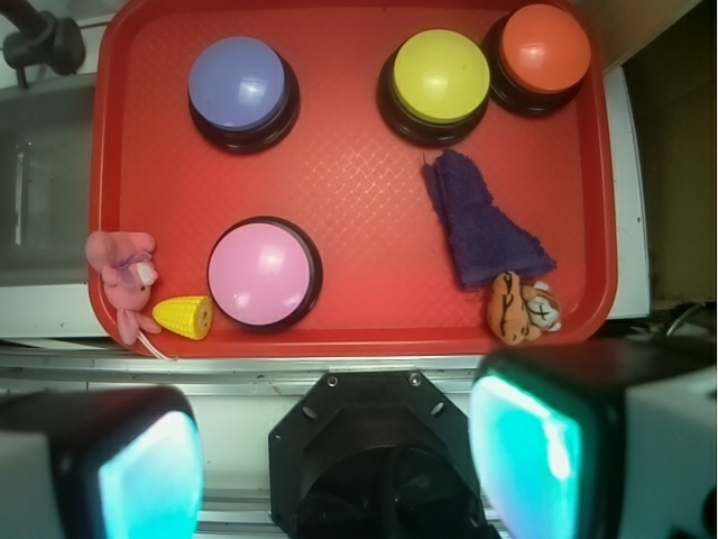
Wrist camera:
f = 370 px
The purple button located at <238, 82> — depth? Tell me briefly. Answer: Its depth is about 0.255 meters.
I'm checking: the fuzzy purple cloth located at <479, 220> further than 0.1 meters from the camera? Reply YES or NO. Answer: YES.
Guess how far the red plastic tray located at <360, 191> is from the lens. Tell me briefly. Answer: 0.287 meters or so.
need distance the fuzzy purple cloth located at <479, 220> to the purple button located at <238, 82>
Tell me briefly. Answer: Estimated: 0.200 meters.
Checking: how far is the spot at <651, 161> from my camera right now? Tell me briefly. Answer: Somewhere near 0.290 meters.
What distance is the spot at <33, 222> from the camera at? Tell me briefly. Answer: The spot at <33, 222> sits about 0.292 meters away.
Measure the spot at <459, 96> to the red plastic tray located at <360, 191>, straight line. Tell me briefly. Answer: approx 0.097 meters
Depth of the spot at <571, 216> from the viewer? Tell me briefly. Answer: I'd estimate 0.290 meters.
